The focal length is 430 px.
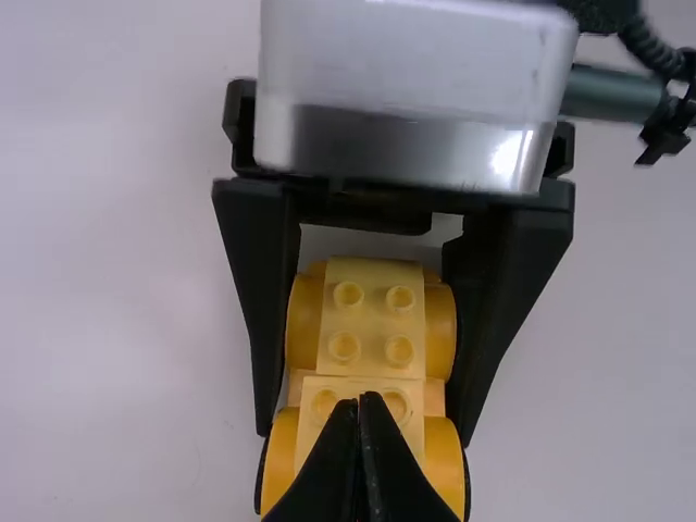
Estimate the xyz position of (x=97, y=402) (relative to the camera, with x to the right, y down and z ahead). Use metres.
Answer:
(-0.096, 0.051, 0.156)

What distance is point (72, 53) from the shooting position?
0.259 meters

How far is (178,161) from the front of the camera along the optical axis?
0.215 metres

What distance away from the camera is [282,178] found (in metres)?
0.117

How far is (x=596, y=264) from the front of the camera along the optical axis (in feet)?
0.616

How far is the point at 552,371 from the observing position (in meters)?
0.163

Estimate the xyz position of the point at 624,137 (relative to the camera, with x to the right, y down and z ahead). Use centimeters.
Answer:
(14.5, -6.9, 22.8)

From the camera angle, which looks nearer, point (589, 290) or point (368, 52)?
point (368, 52)

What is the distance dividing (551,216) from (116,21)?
11.98 inches

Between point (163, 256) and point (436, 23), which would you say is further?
point (163, 256)

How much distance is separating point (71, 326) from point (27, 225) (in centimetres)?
6.2

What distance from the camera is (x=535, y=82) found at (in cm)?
5.6

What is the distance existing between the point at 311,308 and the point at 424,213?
58 mm

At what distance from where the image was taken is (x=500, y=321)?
4.91 inches

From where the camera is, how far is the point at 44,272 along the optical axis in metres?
0.183

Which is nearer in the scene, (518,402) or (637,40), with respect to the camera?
(637,40)

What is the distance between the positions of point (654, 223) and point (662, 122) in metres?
0.153
